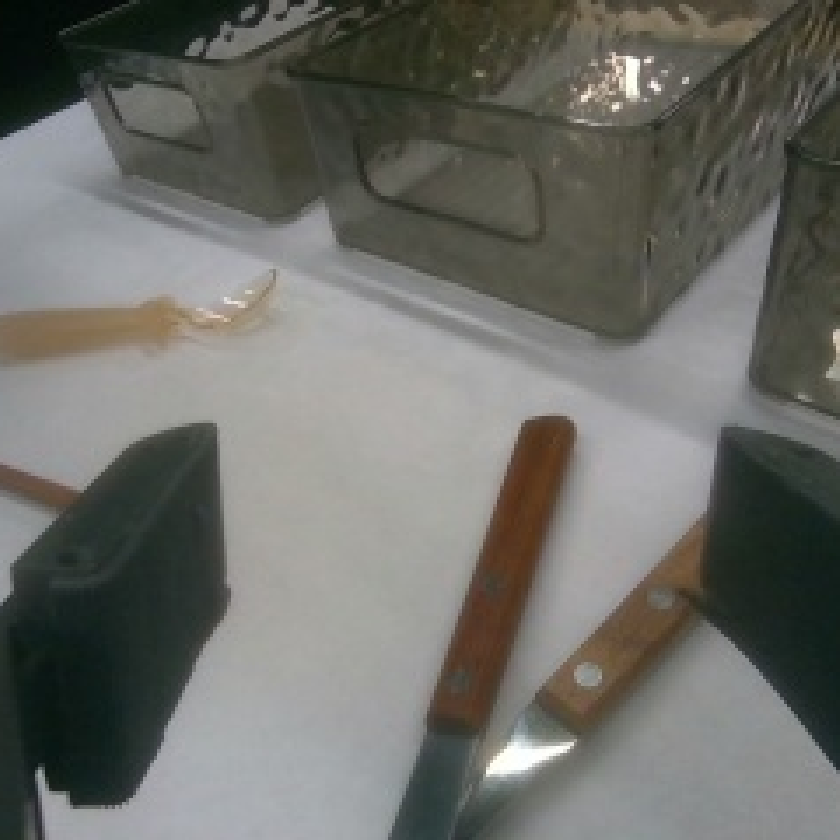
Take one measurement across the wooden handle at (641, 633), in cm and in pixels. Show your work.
True size ~ 1.4 cm
Edges: (615, 609), (663, 654)
Apparent size = sqrt((663 - 615)**2 + (654 - 609)**2) = 66 px
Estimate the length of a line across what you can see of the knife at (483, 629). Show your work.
True size ~ 1.3 cm
Edges: (460, 622), (513, 639)
Apparent size = sqrt((513 - 460)**2 + (639 - 622)**2) = 56 px
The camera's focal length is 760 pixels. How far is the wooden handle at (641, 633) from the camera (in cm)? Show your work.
Depth = focal length * true size / apparent size = 760 * 1.4 / 66 = 16.1 cm
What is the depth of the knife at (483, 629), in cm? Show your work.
Depth = focal length * true size / apparent size = 760 * 1.3 / 56 = 17.6 cm
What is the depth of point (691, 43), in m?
0.43
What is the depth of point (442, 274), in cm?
30.0
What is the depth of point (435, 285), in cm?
30.4
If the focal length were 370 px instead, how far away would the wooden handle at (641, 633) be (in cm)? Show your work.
Depth = focal length * true size / apparent size = 370 * 1.4 / 66 = 7.8 cm
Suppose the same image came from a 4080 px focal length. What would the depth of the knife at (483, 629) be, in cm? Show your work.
Depth = focal length * true size / apparent size = 4080 * 1.3 / 56 = 94.7 cm
